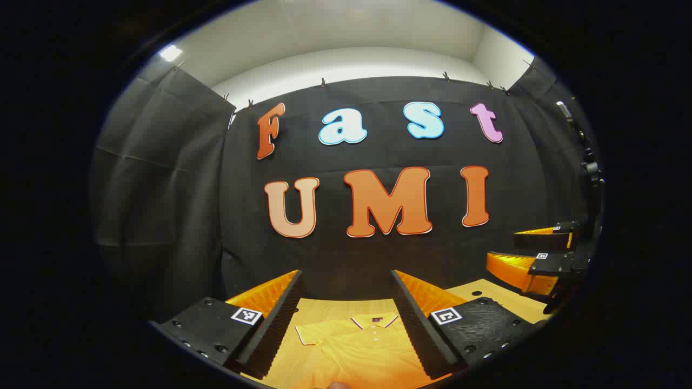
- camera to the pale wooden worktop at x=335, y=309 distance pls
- Its depth is about 0.675 metres.
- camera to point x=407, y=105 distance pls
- Its depth is about 0.785 metres.
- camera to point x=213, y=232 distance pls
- Its depth is about 0.722 metres.
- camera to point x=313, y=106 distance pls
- Its depth is about 0.885 metres.
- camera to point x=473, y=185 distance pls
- Its depth is about 0.669 metres.
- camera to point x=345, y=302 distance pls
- Its depth is about 0.746 metres.
